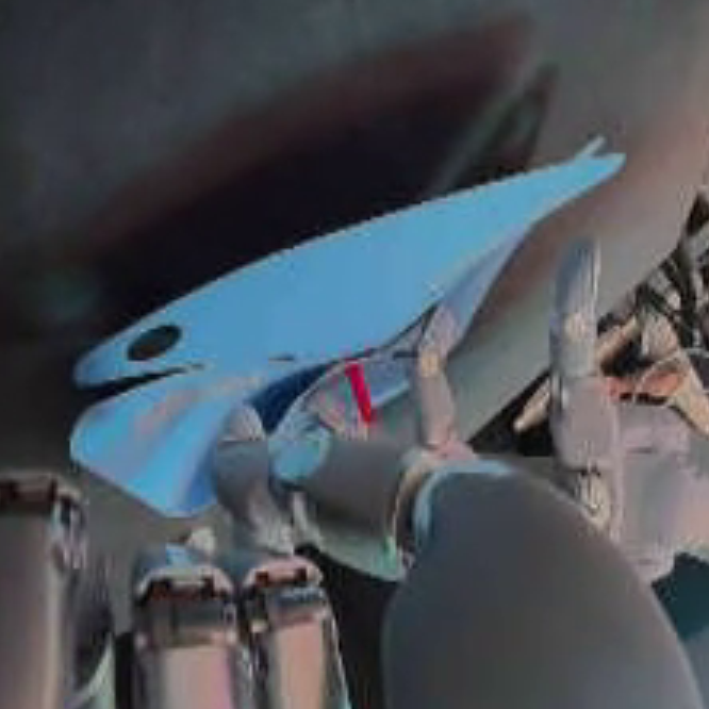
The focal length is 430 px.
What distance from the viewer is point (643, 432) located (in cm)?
25.3

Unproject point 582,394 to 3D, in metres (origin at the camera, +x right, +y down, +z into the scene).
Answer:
(0.131, 0.013, 0.230)

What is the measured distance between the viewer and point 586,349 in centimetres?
22.2

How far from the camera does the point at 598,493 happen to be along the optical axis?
0.23 m

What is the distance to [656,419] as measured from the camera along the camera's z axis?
25.7cm

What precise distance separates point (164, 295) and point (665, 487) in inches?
11.65

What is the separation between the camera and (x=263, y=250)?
13.8cm

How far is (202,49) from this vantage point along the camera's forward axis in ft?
0.28

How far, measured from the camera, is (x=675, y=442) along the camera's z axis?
24.9 centimetres

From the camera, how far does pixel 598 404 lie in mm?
229

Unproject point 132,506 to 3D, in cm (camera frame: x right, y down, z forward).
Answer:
(-10.8, 5.4, 18.7)

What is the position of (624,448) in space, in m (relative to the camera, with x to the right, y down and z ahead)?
(0.177, 0.041, 0.249)

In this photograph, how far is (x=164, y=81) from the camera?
0.09 m

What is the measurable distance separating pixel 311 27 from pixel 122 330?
0.08m
